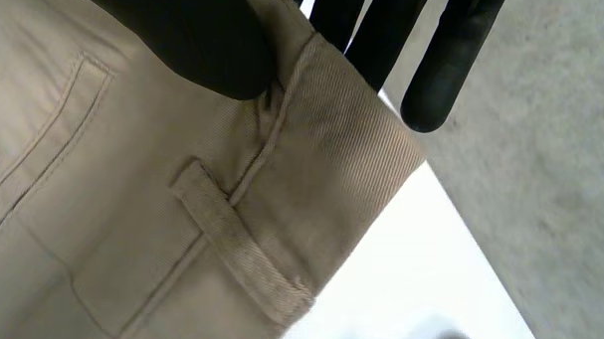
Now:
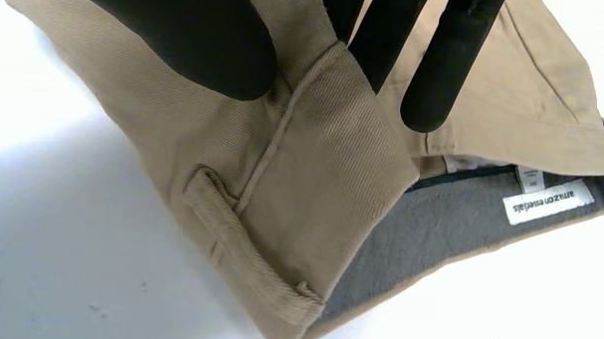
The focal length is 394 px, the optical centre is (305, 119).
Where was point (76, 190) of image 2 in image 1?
out of view
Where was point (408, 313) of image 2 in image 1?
out of view
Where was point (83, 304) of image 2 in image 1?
out of view
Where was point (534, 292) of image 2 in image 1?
out of view
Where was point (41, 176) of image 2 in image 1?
out of view
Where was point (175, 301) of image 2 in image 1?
out of view
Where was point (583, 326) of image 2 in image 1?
out of view
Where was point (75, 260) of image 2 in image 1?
out of view
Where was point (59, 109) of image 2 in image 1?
out of view
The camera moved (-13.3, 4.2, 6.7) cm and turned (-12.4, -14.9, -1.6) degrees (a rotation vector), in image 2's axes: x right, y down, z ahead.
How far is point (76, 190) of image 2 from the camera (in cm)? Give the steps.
Same point in image 1: out of view, so can't triangulate
Depth by eye ≈ 14.9 cm
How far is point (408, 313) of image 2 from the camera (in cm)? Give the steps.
Same point in image 1: out of view, so can't triangulate
Depth by eye ≈ 19.3 cm
